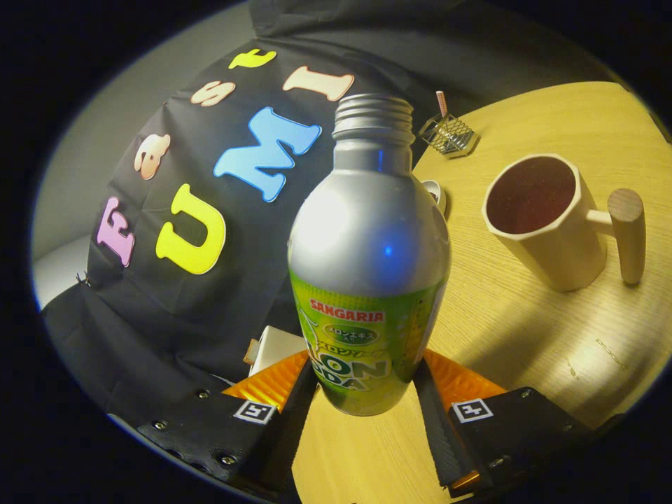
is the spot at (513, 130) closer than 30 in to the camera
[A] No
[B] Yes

[B]

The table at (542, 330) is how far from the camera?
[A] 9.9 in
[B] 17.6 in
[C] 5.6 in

[C]

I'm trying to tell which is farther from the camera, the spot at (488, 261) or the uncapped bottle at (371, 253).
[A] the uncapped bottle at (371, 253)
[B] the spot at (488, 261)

[B]

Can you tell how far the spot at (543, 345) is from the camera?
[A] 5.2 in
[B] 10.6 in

[A]

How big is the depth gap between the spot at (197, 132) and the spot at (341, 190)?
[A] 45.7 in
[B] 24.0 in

[B]

